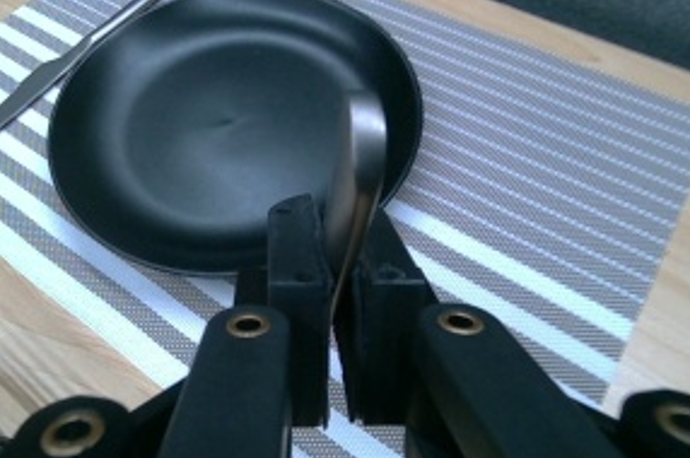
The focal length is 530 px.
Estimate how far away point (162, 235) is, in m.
0.271
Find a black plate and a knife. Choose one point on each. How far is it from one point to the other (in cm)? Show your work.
Black plate: pixel (191, 128), depth ≈ 31.4 cm
Knife: pixel (47, 75), depth ≈ 35.6 cm
Difference in the image plane ≈ 11.4 cm
Depth difference = 35.6 - 31.4 = 4.2 cm
Straight-line distance = √(difference in the image plane² + depth difference²) = √(11.4² + 4.2²) = 12.1 cm
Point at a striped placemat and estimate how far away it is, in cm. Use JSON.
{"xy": [534, 208], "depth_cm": 27.9}
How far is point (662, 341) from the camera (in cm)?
24.0
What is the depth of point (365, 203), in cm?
7.2
